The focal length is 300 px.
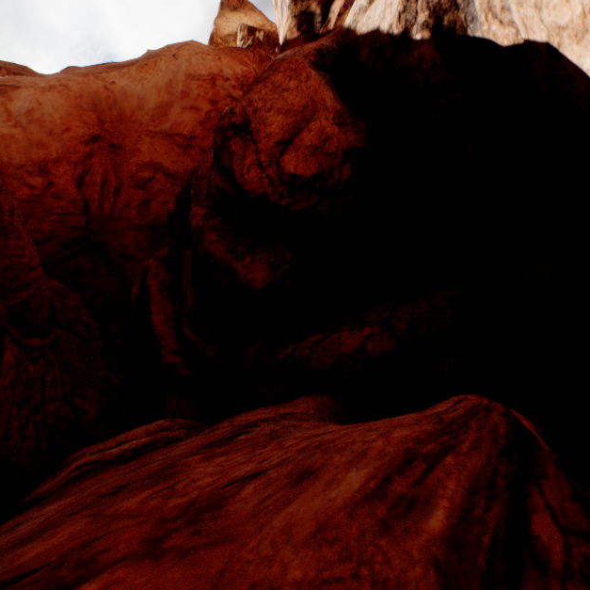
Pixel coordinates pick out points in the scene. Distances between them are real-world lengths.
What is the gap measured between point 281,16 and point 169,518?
22.7 meters

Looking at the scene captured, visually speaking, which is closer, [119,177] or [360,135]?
[360,135]

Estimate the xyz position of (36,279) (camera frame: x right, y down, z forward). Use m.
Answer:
(-4.23, -0.24, 4.95)

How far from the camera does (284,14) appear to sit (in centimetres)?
1653

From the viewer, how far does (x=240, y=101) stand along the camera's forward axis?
609 centimetres

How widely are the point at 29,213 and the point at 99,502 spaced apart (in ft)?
36.2

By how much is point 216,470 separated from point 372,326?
3.68 meters

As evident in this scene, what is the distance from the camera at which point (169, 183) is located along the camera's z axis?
11148mm

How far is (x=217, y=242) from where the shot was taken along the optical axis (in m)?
6.22

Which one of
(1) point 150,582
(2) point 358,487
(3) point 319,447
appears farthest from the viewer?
(3) point 319,447

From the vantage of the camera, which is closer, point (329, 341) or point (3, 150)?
point (329, 341)

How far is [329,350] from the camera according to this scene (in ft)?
16.8

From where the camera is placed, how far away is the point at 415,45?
4497 millimetres

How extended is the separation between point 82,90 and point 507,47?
11.5 meters

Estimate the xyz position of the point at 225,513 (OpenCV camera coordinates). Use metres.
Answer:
(-0.42, 1.33, 1.83)

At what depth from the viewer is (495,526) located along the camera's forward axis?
1.69 meters

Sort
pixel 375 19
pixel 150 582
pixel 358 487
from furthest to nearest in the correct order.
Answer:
pixel 375 19, pixel 358 487, pixel 150 582

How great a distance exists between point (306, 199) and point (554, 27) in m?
3.71

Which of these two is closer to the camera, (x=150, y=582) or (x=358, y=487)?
(x=150, y=582)

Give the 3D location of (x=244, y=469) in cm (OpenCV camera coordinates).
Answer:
(-39, 134, 232)

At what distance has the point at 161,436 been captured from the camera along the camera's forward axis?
181 inches

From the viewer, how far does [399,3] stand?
451 centimetres

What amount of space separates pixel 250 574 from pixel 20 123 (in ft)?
41.8
